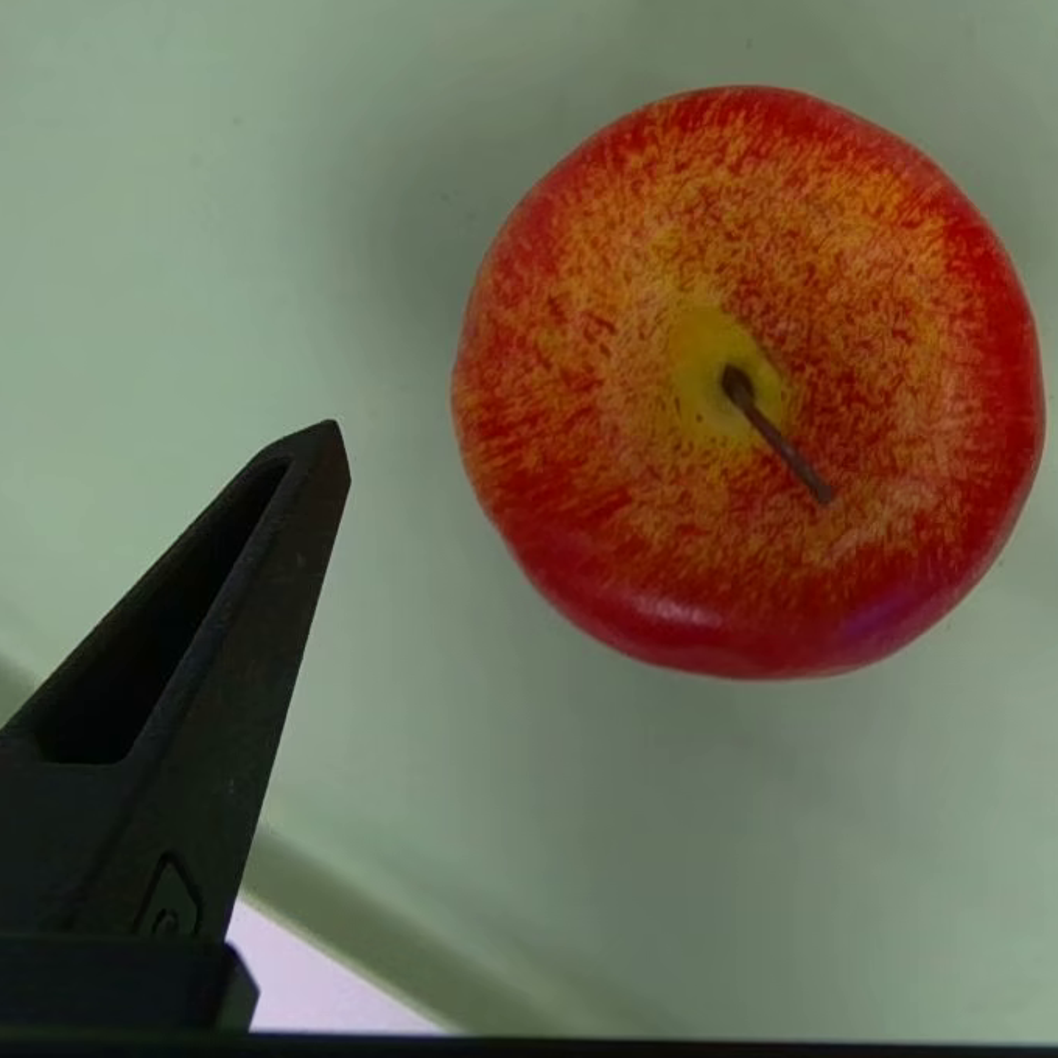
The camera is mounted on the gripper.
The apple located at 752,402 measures 0.069 metres across.
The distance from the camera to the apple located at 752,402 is 0.118 metres.
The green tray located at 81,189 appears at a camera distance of 0.186 metres.
